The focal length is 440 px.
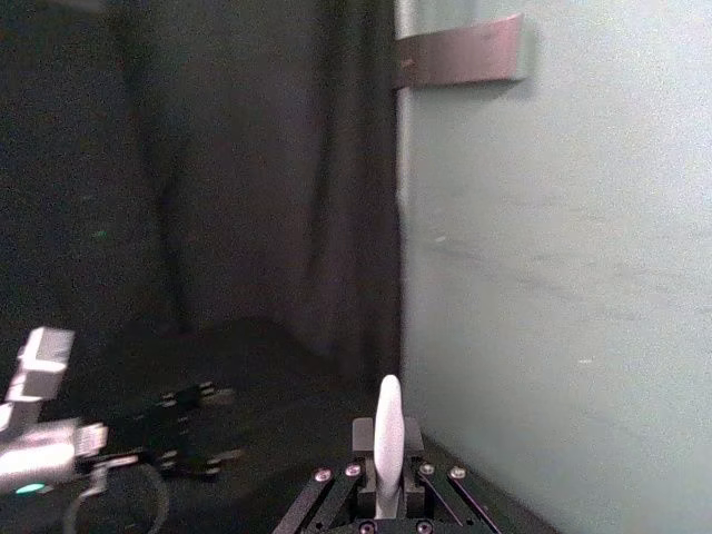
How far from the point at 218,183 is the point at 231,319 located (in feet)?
1.005

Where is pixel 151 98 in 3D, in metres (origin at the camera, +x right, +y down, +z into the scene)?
(-0.352, -0.293, 0.751)

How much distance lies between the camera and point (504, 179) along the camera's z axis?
2.529 ft

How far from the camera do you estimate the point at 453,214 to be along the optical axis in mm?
878

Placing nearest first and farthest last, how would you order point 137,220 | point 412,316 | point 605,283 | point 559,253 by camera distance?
1. point 605,283
2. point 559,253
3. point 137,220
4. point 412,316

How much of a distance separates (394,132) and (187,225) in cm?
45.8

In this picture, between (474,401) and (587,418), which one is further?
(474,401)

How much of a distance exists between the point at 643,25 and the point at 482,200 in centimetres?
34.5

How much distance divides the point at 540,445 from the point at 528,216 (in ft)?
1.438

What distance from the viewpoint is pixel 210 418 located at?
65.5 cm

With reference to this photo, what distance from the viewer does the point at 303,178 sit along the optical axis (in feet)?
2.992

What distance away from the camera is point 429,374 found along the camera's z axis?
103.0 centimetres

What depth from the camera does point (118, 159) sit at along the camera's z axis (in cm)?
75.3

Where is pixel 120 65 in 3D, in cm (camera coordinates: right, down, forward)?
(-38.6, -33.4, 71.4)

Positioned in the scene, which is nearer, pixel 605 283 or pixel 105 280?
pixel 605 283

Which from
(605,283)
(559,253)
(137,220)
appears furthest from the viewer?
(137,220)

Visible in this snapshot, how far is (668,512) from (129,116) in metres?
1.080

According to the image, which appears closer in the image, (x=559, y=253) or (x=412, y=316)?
(x=559, y=253)

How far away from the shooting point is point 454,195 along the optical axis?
2.838ft

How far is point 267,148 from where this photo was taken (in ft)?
2.850

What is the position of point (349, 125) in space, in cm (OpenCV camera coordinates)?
(-1.1, -29.3, 89.8)

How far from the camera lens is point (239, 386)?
2.403 ft

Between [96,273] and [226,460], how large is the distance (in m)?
0.522
